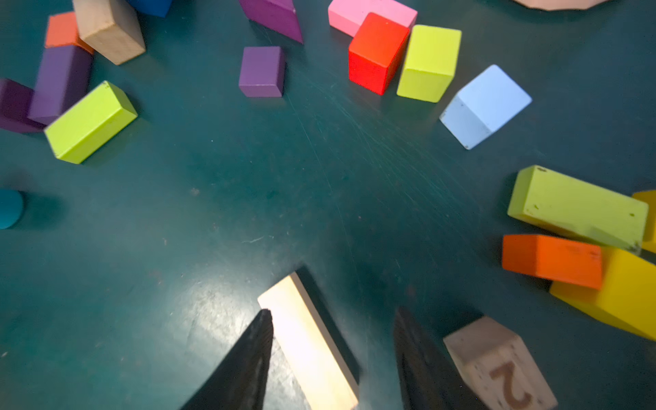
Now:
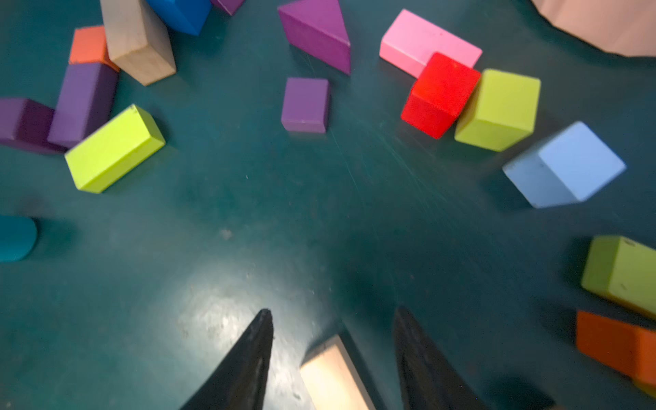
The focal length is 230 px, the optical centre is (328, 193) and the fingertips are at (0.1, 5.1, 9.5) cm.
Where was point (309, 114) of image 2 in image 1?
[264, 78]
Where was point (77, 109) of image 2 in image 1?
[54, 88]
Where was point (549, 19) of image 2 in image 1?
out of view
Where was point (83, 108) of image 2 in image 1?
[60, 87]
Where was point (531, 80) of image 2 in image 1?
[452, 31]
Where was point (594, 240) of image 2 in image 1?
[519, 174]
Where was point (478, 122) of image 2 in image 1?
[407, 72]
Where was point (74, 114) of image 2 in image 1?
[52, 93]
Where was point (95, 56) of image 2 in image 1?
[69, 39]
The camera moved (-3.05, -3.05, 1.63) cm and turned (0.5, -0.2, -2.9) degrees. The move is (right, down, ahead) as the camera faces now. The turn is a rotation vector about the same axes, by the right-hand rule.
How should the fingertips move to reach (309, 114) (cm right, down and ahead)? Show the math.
Same point in image 1: (264, 78)
Lens distortion: small
Corrected for the turn = (264, 78) rotated by (-0.5, 0.2, 2.9) degrees = (271, 78)
Disparity in x = 271 − 309 = -38 px
Pixels from centre = 271 − 328 = -57 px
Depth = (focal length × move right − pixels from centre × move ahead) ÷ disparity = (230 × (-3.05) − (-57) × 1.63) ÷ (-38) = (-701.5 − (-92.91)) ÷ (-38) = -608.59 ÷ (-38) = 16.0 cm
Right of the camera ≈ -1.3 cm
Down from the camera ≈ -5.1 cm
Offset = (right, down, depth) − fingertips = (-1.3, -5.1, 16.0) − (0.1, 5.1, 9.5) = (-1.4, -10.2, 6.5) cm
Between the fingers? no
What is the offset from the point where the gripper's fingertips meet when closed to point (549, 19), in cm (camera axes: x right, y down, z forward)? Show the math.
Same point in image 1: out of view, so can't triangulate
Depth ≈ 15.9 cm
Right of the camera ≈ 15.4 cm
Down from the camera ≈ -11.2 cm
Offset = (right, down, depth) − fingertips = (15.4, -11.2, 15.9) − (0.1, 5.1, 9.5) = (15.3, -16.3, 6.4) cm
Between the fingers? no
